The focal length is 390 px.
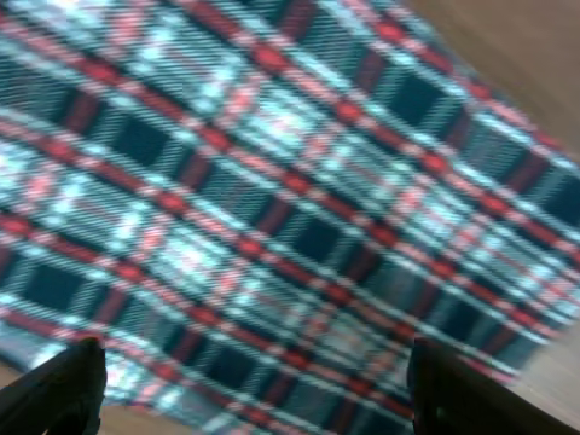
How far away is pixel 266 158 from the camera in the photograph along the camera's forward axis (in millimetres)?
162

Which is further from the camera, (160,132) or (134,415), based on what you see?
(134,415)

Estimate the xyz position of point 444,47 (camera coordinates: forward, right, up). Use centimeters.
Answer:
(16.7, 6.3, 7.0)

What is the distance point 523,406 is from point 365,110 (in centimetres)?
12.3

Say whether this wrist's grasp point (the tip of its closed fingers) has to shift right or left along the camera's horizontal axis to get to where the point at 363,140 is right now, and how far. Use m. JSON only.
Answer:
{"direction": "right", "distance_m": 0.039}

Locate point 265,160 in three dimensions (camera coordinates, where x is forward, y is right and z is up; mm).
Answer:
(162, -11, 24)

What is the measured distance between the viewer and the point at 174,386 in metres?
0.18

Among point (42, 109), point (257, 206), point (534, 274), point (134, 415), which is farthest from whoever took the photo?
point (134, 415)

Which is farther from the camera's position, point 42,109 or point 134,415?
point 134,415

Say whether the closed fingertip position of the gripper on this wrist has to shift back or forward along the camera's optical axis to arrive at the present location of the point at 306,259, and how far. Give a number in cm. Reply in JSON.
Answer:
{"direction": "forward", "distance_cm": 8.4}

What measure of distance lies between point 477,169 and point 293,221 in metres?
0.09

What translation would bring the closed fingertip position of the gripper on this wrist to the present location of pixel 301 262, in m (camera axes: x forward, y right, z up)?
(0.084, 0.013, 0.013)

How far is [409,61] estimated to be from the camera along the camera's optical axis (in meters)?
0.16

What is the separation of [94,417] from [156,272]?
8.6cm

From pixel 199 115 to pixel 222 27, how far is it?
33 millimetres

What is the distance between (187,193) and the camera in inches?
6.43

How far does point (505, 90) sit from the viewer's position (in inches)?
8.79

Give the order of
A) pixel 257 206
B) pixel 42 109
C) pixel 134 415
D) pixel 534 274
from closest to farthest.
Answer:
pixel 42 109, pixel 257 206, pixel 534 274, pixel 134 415

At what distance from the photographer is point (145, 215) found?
163 mm

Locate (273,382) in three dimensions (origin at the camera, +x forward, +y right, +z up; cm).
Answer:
(18.7, -0.8, -7.9)

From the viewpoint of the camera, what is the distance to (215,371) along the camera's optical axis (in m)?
0.18

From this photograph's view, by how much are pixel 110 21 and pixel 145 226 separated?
0.08m

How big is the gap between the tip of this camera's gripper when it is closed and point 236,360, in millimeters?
94

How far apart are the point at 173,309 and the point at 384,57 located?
138 mm

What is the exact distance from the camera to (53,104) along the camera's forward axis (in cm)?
13.6

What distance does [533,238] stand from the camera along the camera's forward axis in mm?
186
